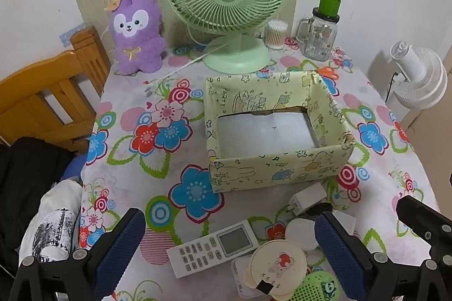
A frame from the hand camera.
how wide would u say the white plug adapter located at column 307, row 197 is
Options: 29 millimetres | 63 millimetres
29 millimetres
